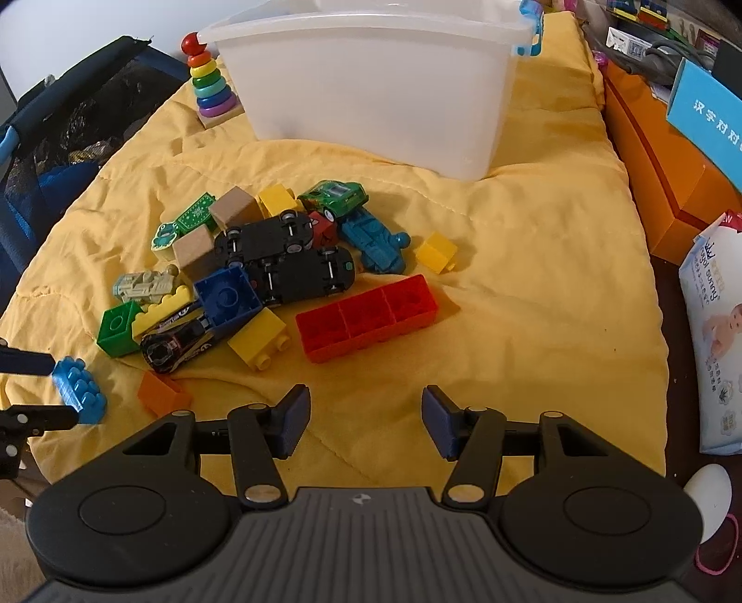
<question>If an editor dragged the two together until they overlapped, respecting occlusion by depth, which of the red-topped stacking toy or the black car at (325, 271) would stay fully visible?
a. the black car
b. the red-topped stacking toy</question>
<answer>a. the black car</answer>
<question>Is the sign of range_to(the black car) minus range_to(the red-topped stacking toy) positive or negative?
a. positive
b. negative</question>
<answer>b. negative</answer>
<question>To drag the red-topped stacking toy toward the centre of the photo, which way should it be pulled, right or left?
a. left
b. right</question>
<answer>b. right</answer>
